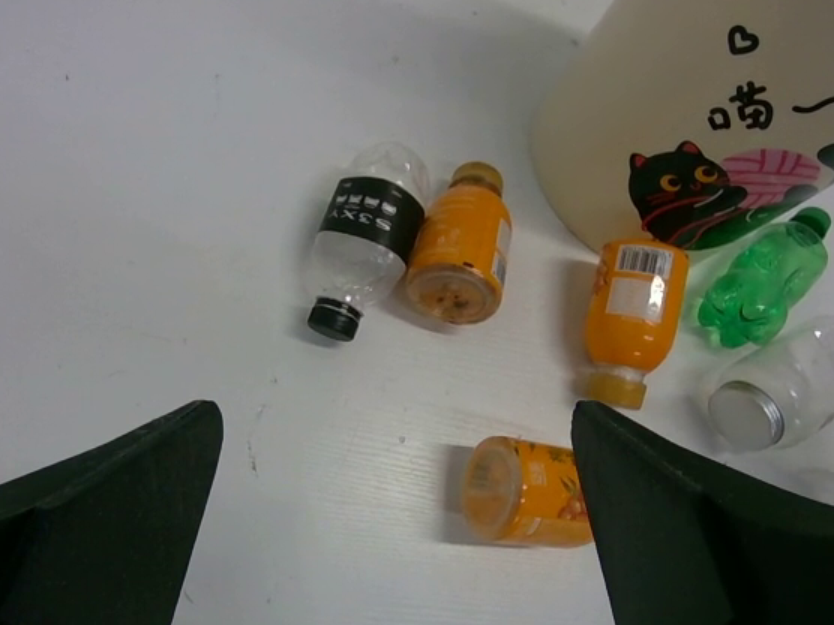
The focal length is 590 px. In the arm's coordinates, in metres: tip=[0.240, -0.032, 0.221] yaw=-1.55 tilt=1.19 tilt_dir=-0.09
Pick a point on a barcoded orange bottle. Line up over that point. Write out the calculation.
Barcoded orange bottle: at (459, 258)
Where the gripper would land: (311, 479)
Offset right in the picture ≈ 0.078 m
Offset up in the picture ≈ 0.129 m
Picture right, in the arm's axes = (cos(yaw), sin(yaw)) = (cos(-1.55), sin(-1.55)) = (0.021, -1.000)
Picture up, in the arm's axes = (-sin(yaw), cos(yaw)) = (1.000, 0.021)
Move = offset right × picture right + offset up × picture up = 0.078 × (0.021, -1.000) + 0.129 × (1.000, 0.021) = (0.131, -0.075) m
Target = tip + move = (0.240, -0.032) + (0.131, -0.075) = (0.371, -0.107) m
Length of the move = √(0.131² + (-0.075)²) = 0.151 m
Lined up already (within 0.02 m)? 0.151 ≥ 0.02, so no
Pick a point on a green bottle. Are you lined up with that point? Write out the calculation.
Green bottle: at (746, 303)
Where the gripper would land: (311, 479)
Offset right in the picture ≈ 0.321 m
Offset up in the picture ≈ 0.134 m
Picture right, in the arm's axes = (cos(yaw), sin(yaw)) = (cos(-1.55), sin(-1.55)) = (0.021, -1.000)
Picture up, in the arm's axes = (-sin(yaw), cos(yaw)) = (1.000, 0.021)
Move = offset right × picture right + offset up × picture up = 0.321 × (0.021, -1.000) + 0.134 × (1.000, 0.021) = (0.141, -0.318) m
Target = tip + move = (0.240, -0.032) + (0.141, -0.318) = (0.381, -0.350) m
Length of the move = √(0.141² + (-0.318)²) = 0.348 m
Lined up (within 0.02 m)? 0.348 ≥ 0.02, so no
